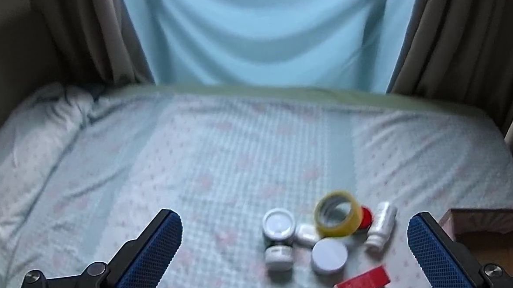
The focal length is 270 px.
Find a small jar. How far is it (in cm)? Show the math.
Location: (277, 257)
Edge pixels: (264, 258), (294, 258)
Apparent size = 294 - 264 = 30 px
Real size ≈ 5.5 cm
Distance = focal length × real size / apparent size = 270 × 5.5 / 30 = 49.5 cm
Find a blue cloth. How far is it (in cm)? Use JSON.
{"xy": [261, 0], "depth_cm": 93.1}
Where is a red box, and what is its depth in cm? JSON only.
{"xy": [362, 286], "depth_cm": 43.5}
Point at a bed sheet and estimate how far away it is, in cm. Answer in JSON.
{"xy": [208, 166], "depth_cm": 67.1}
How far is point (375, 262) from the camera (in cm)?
50.3
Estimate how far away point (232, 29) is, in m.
1.02
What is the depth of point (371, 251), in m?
0.52
